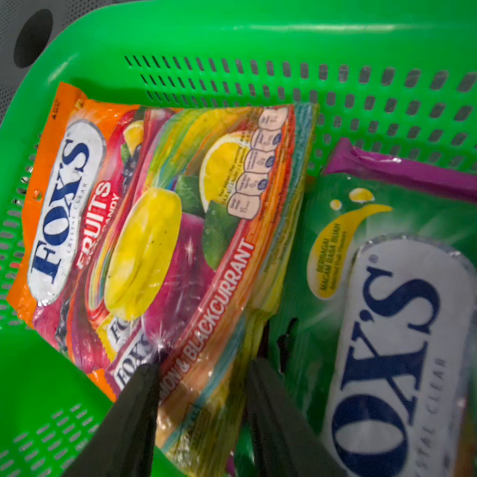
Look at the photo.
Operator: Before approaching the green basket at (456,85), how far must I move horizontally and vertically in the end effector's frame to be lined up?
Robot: Go 8.2 cm right and 8.9 cm up.
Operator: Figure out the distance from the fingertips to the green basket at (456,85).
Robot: Distance from the fingertips to the green basket: 12.6 cm.
